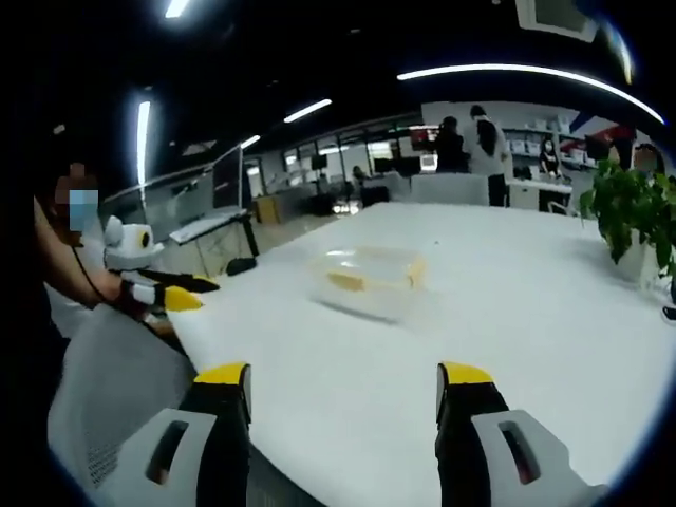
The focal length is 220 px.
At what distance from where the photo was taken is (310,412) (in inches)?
7.73

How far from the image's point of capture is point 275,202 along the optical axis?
4.826 metres

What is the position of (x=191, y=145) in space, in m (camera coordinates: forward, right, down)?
(3.811, -3.442, -2.652)

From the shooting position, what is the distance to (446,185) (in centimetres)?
107.3

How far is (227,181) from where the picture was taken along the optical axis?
734 millimetres

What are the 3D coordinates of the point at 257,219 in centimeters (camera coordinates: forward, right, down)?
(523.3, -208.5, -102.1)

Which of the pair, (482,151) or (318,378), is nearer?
(318,378)

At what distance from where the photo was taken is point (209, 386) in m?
0.075

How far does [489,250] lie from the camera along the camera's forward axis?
1.551ft

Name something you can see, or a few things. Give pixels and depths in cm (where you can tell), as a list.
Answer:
- table (529, 317): 24.4 cm
- container (370, 280): 29.8 cm
- plant (632, 217)

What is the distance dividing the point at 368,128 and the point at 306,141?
1601 mm

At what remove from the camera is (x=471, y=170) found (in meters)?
2.004

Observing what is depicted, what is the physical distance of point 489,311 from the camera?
0.286m

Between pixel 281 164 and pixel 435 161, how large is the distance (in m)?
3.858

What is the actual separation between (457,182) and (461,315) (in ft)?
3.252

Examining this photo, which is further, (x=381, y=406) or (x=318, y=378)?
(x=318, y=378)

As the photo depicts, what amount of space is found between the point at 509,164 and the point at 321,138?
4.443 meters

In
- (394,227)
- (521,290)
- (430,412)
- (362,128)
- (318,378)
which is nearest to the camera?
(430,412)
